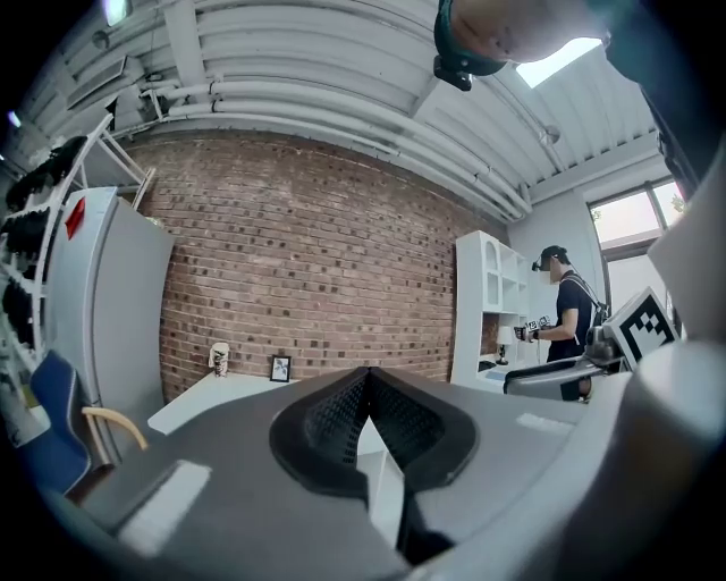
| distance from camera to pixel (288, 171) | 102 cm. |
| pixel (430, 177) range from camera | 147 cm. |
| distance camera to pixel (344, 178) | 117 cm. |
